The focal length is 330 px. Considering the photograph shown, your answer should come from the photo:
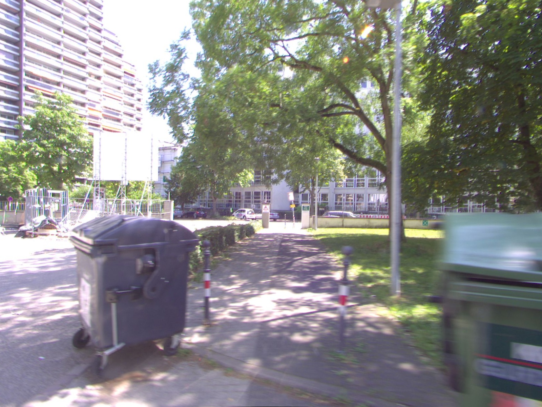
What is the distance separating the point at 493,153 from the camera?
15.4m

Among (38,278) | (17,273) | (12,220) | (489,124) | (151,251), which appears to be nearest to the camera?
(151,251)

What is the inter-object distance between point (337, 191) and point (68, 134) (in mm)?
40157

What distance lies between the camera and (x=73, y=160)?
29194 millimetres

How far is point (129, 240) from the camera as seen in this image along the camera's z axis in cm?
302

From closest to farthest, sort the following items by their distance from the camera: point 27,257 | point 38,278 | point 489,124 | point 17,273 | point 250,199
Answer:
point 38,278 → point 17,273 → point 27,257 → point 489,124 → point 250,199

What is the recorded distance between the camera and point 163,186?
61.3 m

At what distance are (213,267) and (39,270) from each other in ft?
15.0

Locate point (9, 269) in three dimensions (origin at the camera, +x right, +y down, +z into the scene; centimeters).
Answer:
(-663, 160, 834)

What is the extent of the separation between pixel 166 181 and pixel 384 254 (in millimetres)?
55951

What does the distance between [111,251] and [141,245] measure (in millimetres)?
264

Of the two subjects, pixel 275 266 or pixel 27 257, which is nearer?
pixel 275 266

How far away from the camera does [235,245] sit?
39.8 ft

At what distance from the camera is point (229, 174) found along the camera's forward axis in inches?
621

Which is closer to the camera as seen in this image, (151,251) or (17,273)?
(151,251)

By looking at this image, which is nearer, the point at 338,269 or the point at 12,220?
the point at 338,269

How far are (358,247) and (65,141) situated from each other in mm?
28336

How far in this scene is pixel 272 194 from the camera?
172 ft

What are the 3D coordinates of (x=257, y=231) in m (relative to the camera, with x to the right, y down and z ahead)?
(-0.85, 1.73, 20.93)

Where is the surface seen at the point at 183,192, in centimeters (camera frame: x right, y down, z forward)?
(-1383, -162, 5229)

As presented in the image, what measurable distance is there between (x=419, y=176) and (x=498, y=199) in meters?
4.31

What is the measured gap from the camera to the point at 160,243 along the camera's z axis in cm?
319

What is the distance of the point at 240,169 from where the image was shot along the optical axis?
13796 mm
